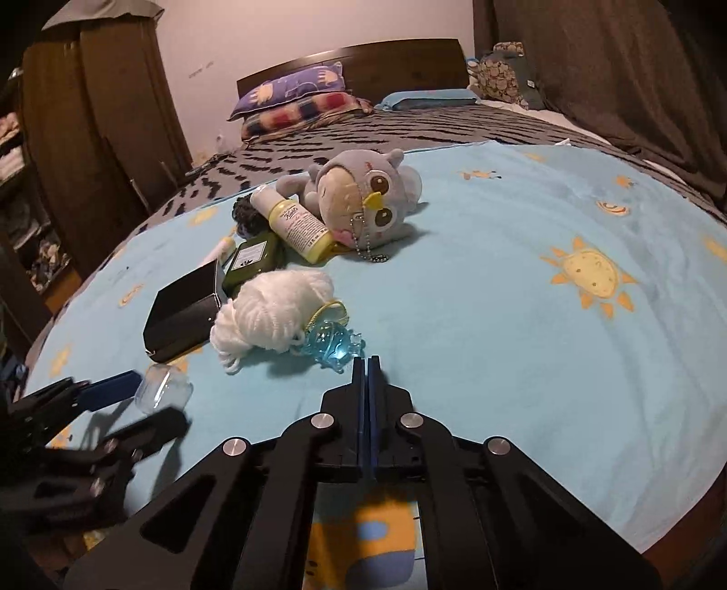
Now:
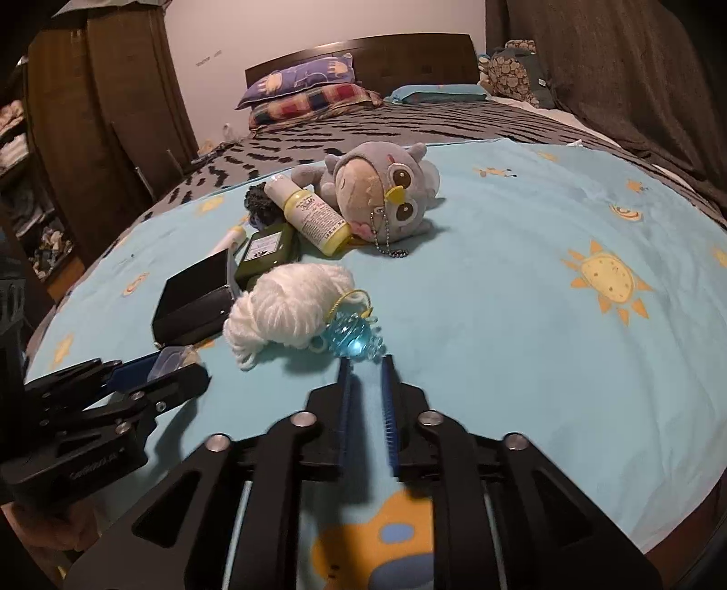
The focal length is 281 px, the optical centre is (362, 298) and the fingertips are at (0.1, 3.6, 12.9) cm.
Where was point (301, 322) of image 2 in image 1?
[280, 325]
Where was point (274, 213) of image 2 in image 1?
[260, 223]
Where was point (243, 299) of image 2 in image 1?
[228, 306]
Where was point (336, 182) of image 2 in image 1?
[318, 191]
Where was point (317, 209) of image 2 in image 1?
[300, 218]
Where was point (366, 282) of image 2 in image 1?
[347, 287]
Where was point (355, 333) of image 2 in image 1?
[336, 337]
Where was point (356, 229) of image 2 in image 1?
[337, 236]
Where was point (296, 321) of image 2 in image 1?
[274, 325]
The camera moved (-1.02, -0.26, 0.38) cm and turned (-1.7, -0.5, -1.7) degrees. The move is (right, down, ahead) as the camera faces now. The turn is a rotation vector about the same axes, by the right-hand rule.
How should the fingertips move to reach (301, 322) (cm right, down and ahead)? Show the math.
In image 1: (280, 325)
Lens distortion: too large to triangulate
Estimated depth ≈ 12.4 cm
Right of the camera = (x - centre x) · depth / focal length = (301 - 362) · 12.4 / 281 = -2.7 cm
Down from the camera = (y - centre y) · depth / focal length = (322 - 298) · 12.4 / 281 = 1.1 cm
From the fingertips = (right, down, depth) - fingertips = (-2.7, 1.1, 12.4) - (0.1, 3.6, 12.9) = (-2.8, -2.5, -0.5) cm
Is that point where the fingertips would close? no
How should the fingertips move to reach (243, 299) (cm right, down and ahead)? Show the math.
In image 1: (228, 306)
Lens distortion: too large to triangulate
Estimated depth ≈ 14.0 cm
Right of the camera ≈ -6.3 cm
Down from the camera ≈ 0.0 cm
From the fingertips = (right, down, depth) - fingertips = (-6.3, 0.0, 14.0) - (0.1, 3.6, 12.9) = (-6.4, -3.6, 1.1) cm
Is that point where the fingertips would close? no
